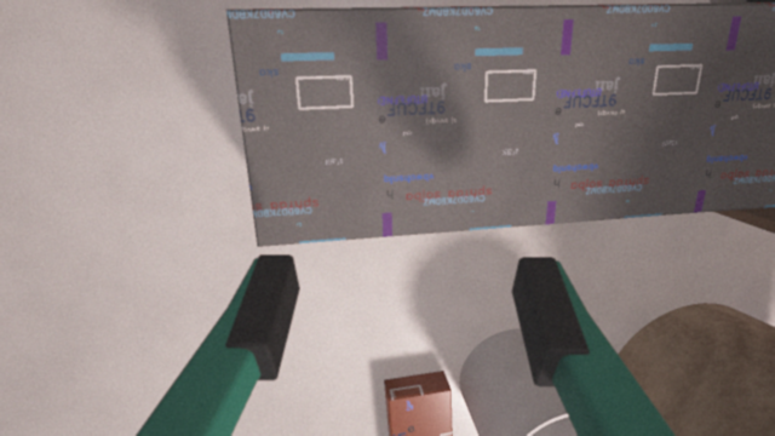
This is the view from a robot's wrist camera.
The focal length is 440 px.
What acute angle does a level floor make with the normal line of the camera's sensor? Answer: 70 degrees
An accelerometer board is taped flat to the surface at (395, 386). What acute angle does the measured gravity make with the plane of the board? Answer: 0 degrees
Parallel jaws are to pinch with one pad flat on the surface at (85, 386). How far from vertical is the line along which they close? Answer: 0 degrees
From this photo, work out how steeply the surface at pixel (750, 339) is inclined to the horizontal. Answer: 85 degrees
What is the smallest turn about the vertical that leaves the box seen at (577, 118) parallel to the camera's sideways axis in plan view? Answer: 2 degrees
